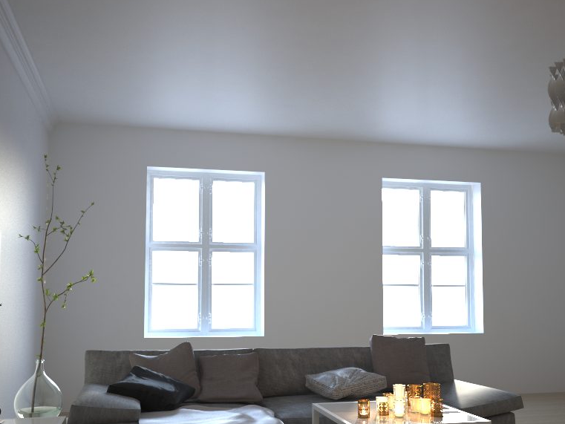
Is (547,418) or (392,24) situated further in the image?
(547,418)

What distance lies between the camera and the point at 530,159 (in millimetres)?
7670

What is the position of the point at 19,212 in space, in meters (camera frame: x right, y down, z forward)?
(-1.95, 0.00, 4.99)

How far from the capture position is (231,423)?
3.21 meters

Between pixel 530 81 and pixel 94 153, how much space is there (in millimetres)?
4085

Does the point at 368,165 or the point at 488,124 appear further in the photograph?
the point at 368,165

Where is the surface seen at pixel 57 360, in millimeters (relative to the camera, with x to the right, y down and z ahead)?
(-2141, 1416, 6281)

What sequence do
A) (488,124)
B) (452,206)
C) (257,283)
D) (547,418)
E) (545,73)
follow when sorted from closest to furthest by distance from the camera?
(545,73), (547,418), (488,124), (257,283), (452,206)

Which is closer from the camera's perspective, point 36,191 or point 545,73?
point 545,73

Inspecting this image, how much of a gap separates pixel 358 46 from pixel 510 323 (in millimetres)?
4235

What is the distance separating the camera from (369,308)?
701cm

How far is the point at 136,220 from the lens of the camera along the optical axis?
6614 millimetres

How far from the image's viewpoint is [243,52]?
468 cm

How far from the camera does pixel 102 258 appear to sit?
21.3 ft

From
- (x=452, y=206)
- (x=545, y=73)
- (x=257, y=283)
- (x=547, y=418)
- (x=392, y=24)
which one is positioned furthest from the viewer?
(x=452, y=206)

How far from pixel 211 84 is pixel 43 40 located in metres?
1.33

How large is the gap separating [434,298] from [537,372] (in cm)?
145

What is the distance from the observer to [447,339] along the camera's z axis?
7.16m

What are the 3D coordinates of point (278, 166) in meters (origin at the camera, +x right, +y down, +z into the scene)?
(-0.04, -0.48, 7.00)

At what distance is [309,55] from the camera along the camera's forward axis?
15.5ft

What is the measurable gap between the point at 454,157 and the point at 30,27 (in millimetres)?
4778

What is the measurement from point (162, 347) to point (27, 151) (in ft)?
7.60

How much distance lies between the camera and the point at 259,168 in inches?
274
